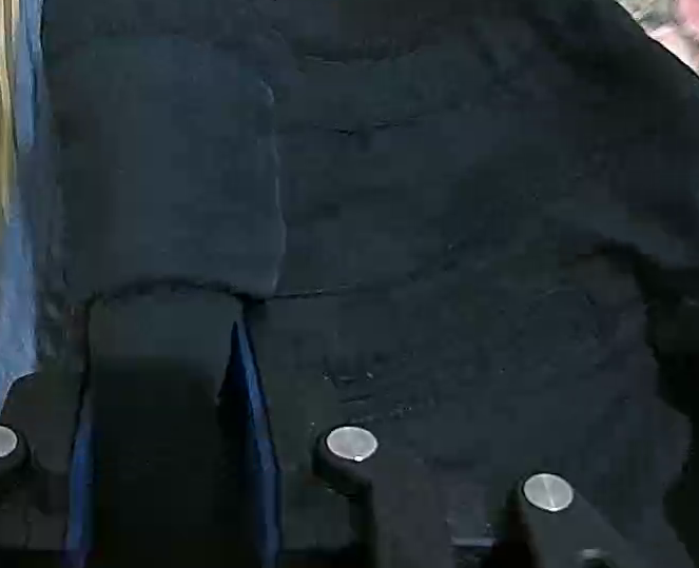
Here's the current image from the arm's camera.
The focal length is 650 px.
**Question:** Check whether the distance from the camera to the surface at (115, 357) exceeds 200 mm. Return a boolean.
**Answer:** False

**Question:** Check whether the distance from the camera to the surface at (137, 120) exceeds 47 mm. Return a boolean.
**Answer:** True

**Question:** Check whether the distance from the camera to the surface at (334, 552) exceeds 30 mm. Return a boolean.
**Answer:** True

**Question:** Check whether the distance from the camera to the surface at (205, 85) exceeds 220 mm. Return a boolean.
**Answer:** False

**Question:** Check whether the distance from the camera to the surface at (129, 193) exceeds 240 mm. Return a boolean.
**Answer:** False

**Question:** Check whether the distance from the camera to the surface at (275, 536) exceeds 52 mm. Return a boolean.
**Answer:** True

